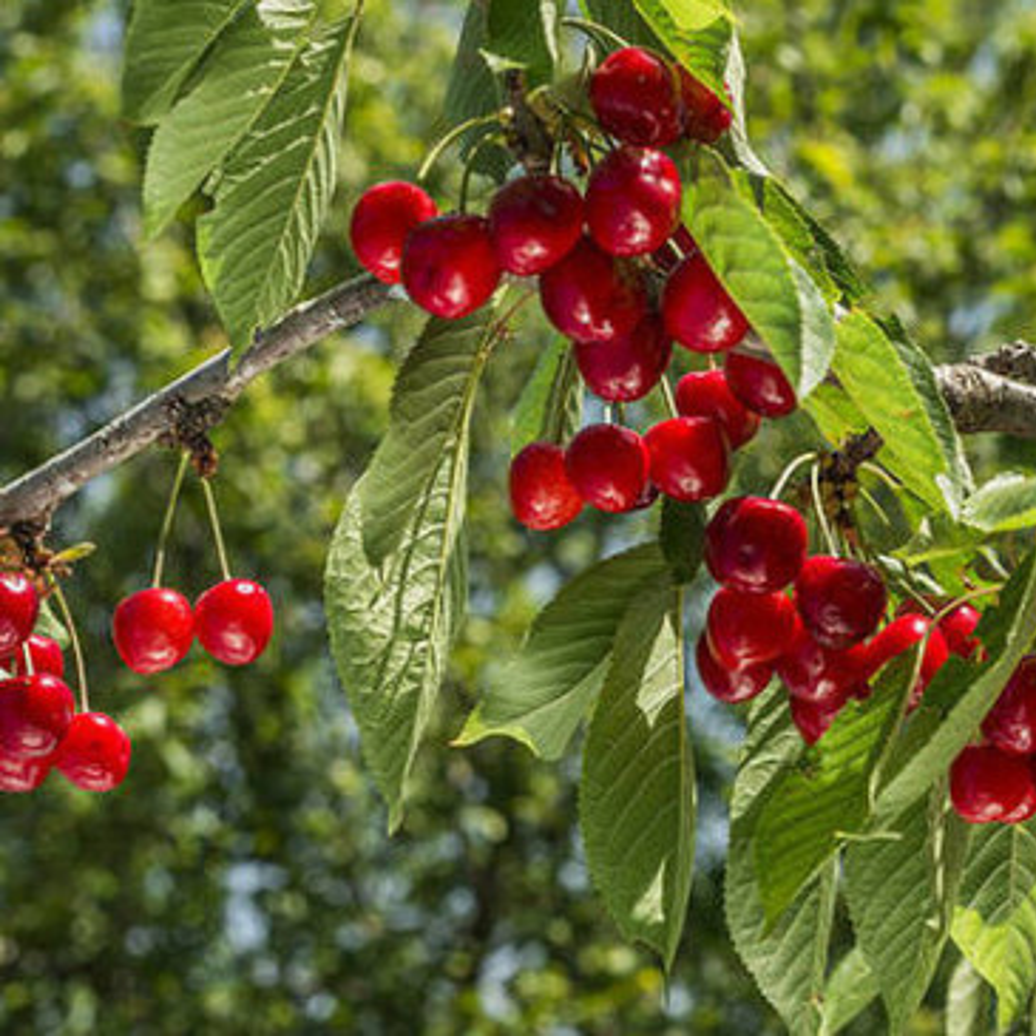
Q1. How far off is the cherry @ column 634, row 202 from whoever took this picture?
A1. 570 millimetres.

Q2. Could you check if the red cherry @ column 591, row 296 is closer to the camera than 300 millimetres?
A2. No.

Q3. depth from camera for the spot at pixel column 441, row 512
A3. 647 millimetres.

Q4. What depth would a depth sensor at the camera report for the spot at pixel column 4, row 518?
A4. 694 millimetres.

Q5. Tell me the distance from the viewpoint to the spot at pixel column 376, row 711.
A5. 615 millimetres.

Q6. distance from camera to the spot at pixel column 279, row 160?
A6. 608 millimetres.

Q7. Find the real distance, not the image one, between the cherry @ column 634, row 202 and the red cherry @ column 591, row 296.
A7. 33 millimetres.

